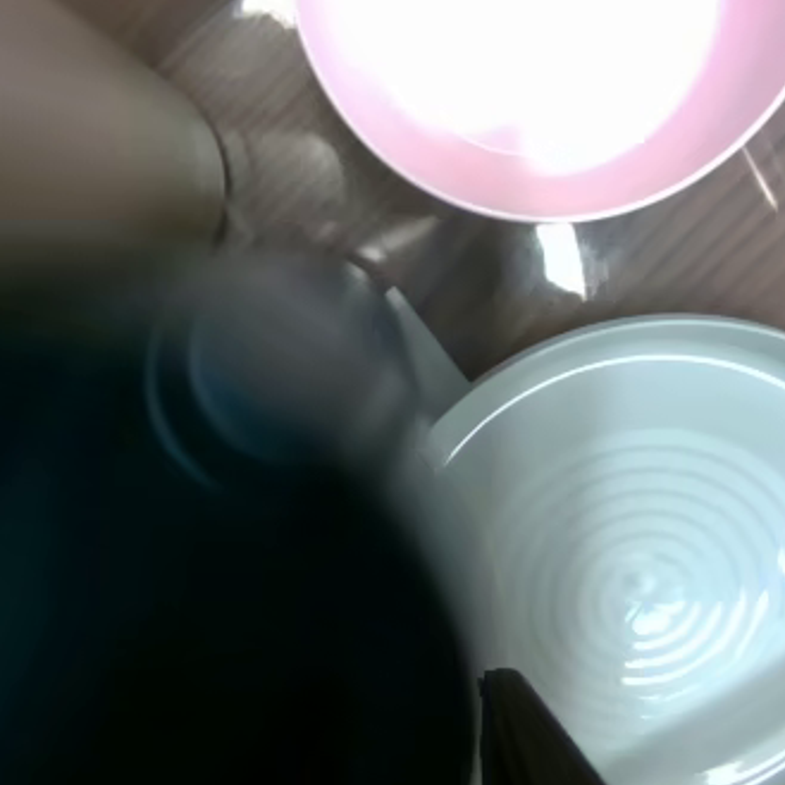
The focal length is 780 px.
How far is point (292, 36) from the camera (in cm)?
23.6
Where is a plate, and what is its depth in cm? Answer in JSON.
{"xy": [466, 110], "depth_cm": 20.7}
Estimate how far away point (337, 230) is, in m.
0.25
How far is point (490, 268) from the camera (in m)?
0.25
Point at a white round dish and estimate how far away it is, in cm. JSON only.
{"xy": [719, 585], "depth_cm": 25.3}
